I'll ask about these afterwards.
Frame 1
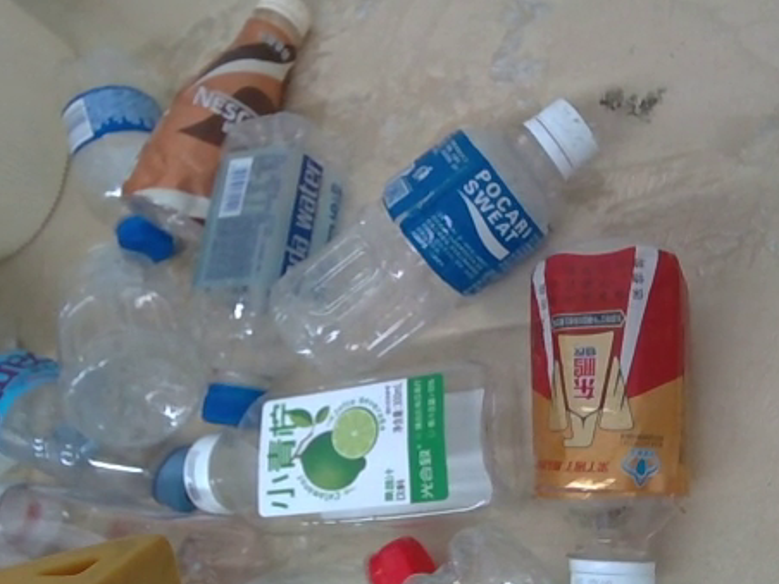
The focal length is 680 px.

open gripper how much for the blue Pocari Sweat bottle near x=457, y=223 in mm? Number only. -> 61
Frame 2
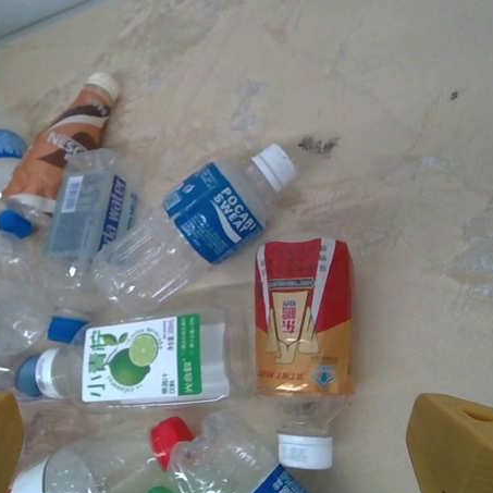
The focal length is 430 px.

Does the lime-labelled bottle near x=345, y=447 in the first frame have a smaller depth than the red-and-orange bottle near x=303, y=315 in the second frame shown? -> no
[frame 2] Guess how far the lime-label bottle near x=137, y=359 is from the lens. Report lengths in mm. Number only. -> 292
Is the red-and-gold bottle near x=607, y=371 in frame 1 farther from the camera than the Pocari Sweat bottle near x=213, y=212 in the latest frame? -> no
